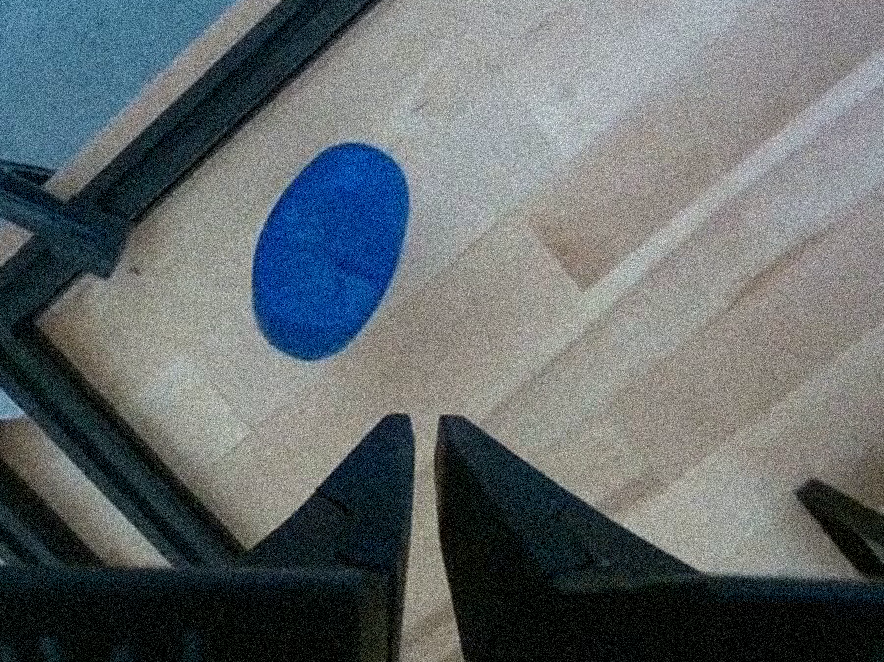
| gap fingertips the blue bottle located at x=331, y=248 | 8.5 centimetres |
